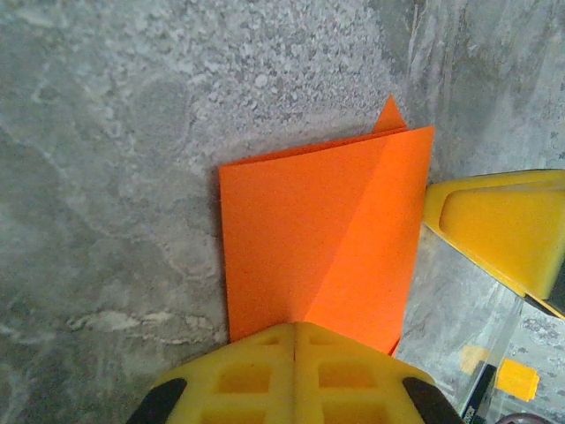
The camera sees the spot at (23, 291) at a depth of 1.9 in.
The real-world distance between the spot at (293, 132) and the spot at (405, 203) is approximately 2.6 in.
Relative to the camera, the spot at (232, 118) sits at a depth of 2.7 in.
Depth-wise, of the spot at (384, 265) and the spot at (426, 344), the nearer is the spot at (384, 265).
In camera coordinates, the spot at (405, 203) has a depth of 5.1 in.
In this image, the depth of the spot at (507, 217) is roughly 4.3 in.
